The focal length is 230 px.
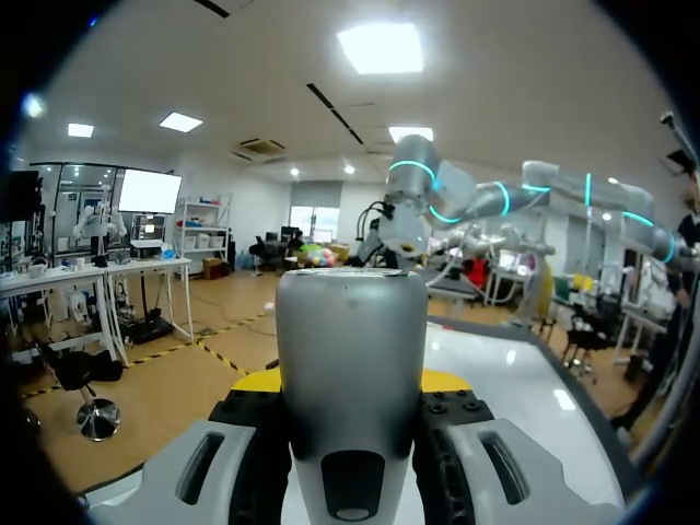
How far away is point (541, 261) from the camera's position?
5.352 ft

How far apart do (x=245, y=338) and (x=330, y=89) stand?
269.6 centimetres

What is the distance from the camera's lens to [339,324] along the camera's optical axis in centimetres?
6.5

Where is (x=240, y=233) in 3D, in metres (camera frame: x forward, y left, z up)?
(4.791, 2.635, 0.847)

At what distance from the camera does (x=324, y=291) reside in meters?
0.066

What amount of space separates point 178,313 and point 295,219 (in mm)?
3826

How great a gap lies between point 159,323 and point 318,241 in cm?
403.0

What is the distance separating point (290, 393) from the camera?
72 millimetres

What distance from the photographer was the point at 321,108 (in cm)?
233.9

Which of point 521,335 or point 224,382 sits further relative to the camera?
point 224,382

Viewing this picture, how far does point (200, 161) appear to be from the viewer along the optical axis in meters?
3.574

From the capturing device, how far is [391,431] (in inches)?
2.67

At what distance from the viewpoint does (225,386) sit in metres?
1.232

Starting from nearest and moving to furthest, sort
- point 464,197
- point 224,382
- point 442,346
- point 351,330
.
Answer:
point 351,330 → point 464,197 → point 442,346 → point 224,382

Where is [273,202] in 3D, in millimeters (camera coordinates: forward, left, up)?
(5411, 2050, 1703)

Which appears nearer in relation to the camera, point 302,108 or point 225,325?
point 225,325

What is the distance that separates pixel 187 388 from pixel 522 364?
1730 millimetres

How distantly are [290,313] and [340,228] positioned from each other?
5203 millimetres

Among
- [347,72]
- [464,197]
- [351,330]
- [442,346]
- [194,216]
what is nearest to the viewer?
[351,330]

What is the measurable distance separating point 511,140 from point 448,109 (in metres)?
1.037

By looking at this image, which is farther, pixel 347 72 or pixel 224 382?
pixel 347 72

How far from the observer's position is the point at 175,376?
1.127 m

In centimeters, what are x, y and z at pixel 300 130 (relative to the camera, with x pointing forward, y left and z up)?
(299.9, 84.2, 213.1)
